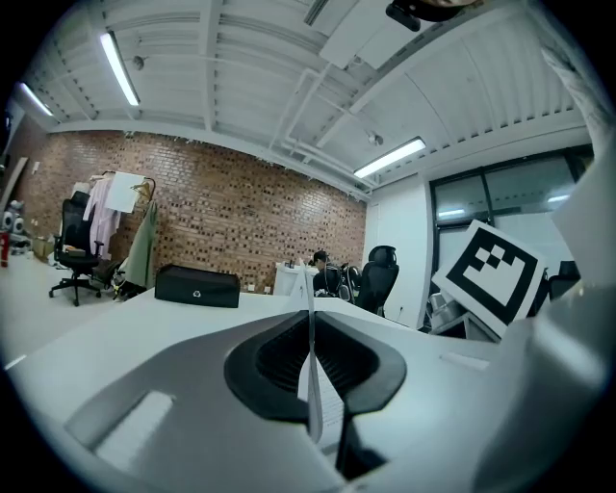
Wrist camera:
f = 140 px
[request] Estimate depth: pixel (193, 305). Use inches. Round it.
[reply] I'd estimate 12 in.
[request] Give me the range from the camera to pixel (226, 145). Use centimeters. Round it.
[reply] That's 185 cm.
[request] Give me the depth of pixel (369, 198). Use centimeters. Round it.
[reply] It's roughly 302 cm from the lens.
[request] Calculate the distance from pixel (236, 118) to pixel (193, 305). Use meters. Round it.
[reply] Around 2.69 m.
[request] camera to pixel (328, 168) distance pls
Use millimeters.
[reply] It's 2661 mm away.
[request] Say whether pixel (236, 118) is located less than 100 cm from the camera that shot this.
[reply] no
